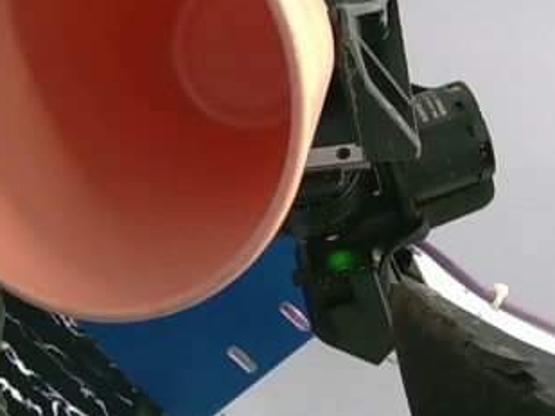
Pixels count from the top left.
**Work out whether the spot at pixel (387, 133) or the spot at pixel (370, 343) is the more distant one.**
The farther one is the spot at pixel (370, 343).

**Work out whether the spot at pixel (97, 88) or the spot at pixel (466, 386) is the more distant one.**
The farther one is the spot at pixel (97, 88).

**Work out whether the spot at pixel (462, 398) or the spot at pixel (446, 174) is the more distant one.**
The farther one is the spot at pixel (446, 174).

